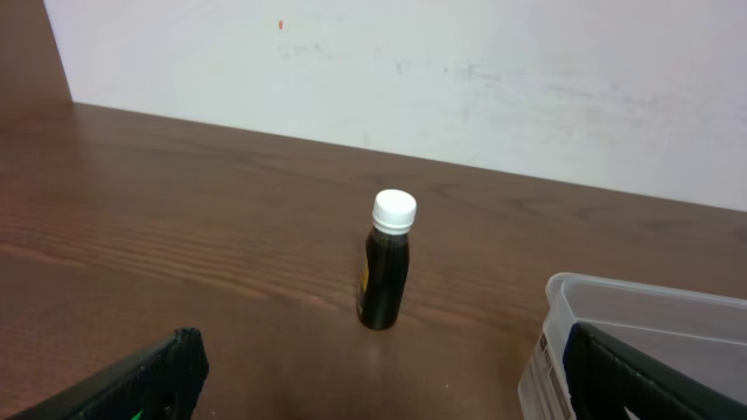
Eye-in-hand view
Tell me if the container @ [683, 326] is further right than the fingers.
yes
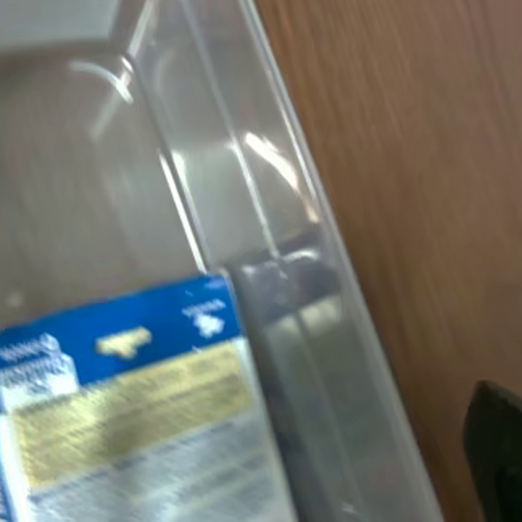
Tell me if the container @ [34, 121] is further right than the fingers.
no
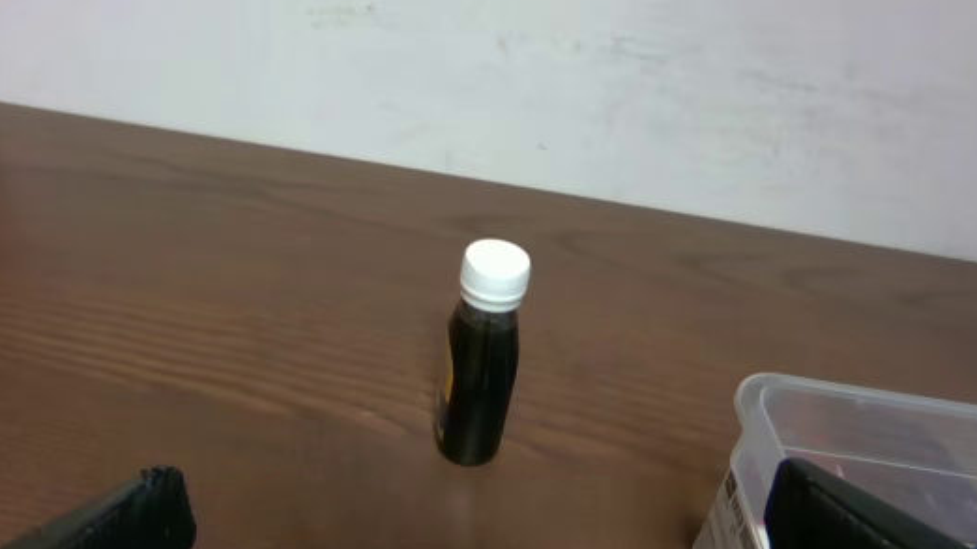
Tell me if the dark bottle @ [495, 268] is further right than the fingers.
yes
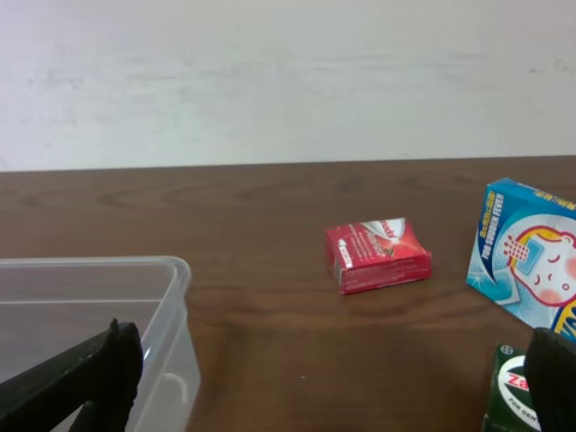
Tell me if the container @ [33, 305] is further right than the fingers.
no
